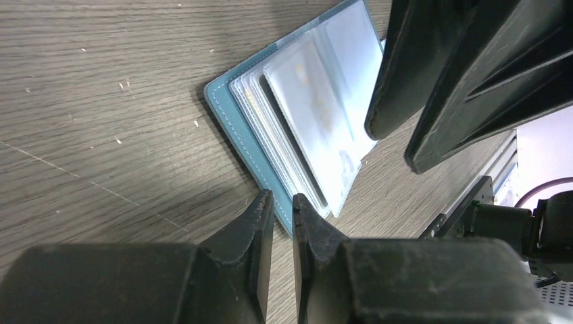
1. What distance is point <384, 290> from the camera at?
3.1 cm
2. Give me the range from the camera to point <457, 216>.
A. 5.8 cm
B. 19.4 cm
C. 10.6 cm
D. 35.2 cm
D.
3. between point <286, 235> and point <31, 42> which is further from camera
A. point <31, 42>
B. point <286, 235>
B.
